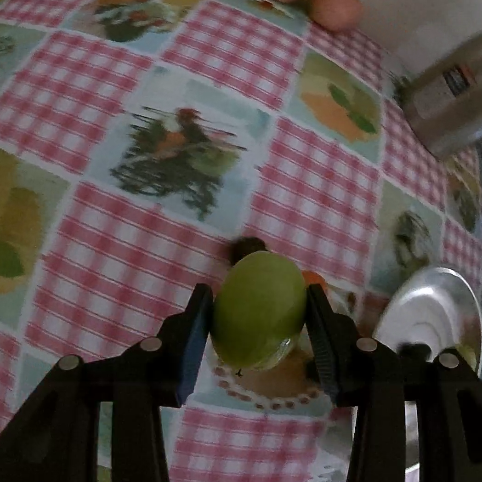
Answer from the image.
* **the green mango physical width:** 3.6 centimetres
* **Euclidean distance the silver tray at (x=440, y=301) to the green mango at (x=259, y=317):** 27.9 centimetres
